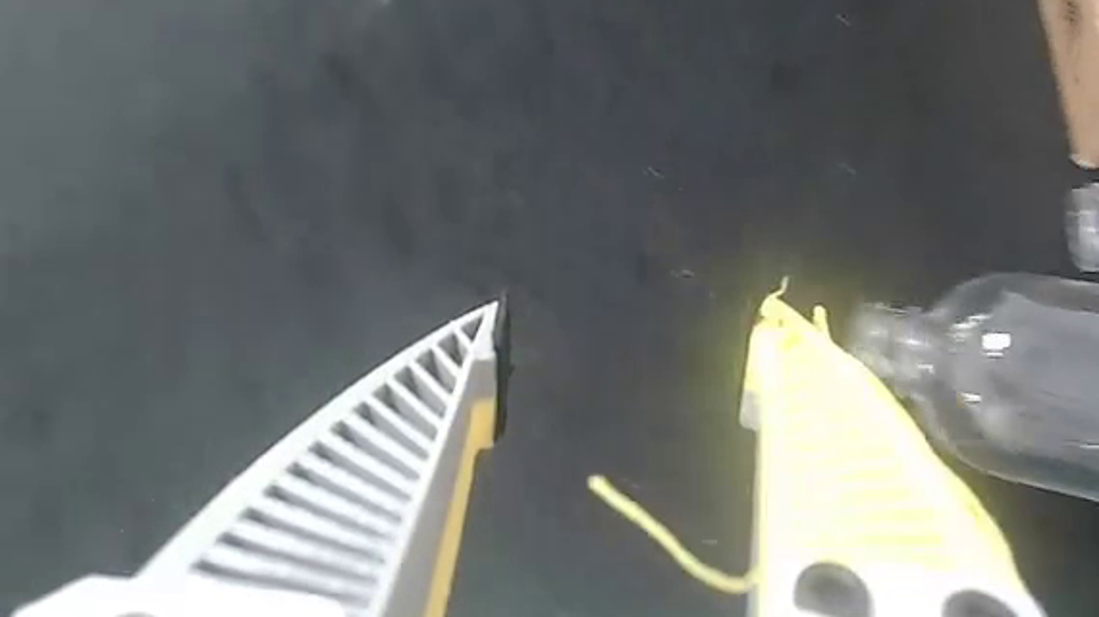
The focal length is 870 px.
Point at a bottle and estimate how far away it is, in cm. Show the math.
Position in the image: (1086, 390)
Edges: (1033, 485), (1063, 279)
Span in the image = sqrt((1063 - 1033)^2 + (485 - 279)^2) = 208 px
Real span: about 4.1 cm
Depth = focal length * real span / span in the image = 870 * 4.1 / 208 = 17.1 cm
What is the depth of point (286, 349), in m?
0.275
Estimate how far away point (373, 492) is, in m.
0.090
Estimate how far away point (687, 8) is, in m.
0.278
